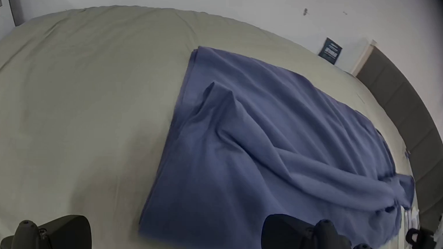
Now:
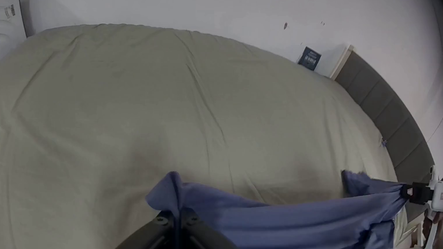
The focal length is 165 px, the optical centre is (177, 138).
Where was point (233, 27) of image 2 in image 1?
[246, 11]
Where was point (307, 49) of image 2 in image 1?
[328, 40]
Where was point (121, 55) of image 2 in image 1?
[97, 36]
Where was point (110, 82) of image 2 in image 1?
[68, 69]
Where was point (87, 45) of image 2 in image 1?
[64, 29]
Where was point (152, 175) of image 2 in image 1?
hidden
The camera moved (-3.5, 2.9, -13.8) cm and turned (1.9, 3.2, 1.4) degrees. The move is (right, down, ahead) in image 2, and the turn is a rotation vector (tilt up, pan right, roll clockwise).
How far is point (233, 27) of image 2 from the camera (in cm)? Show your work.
Match in image 1: (246, 11)
Lens distortion: too large to triangulate
Depth ≈ 76.3 cm
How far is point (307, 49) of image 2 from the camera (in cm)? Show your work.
Match in image 1: (328, 40)
Lens distortion: too large to triangulate
Depth ≈ 78.1 cm
